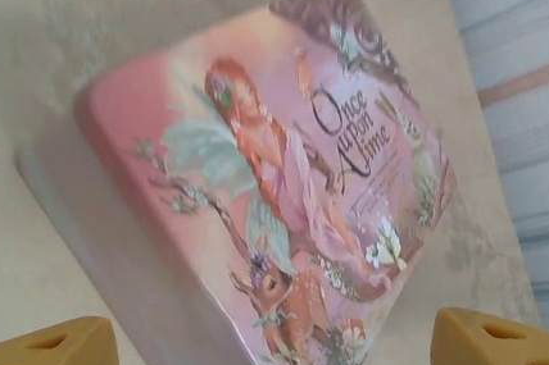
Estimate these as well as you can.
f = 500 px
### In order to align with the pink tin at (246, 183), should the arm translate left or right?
Left!

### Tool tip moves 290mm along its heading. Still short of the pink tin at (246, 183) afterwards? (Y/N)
N

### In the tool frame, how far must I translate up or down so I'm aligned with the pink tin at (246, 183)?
Down 41mm

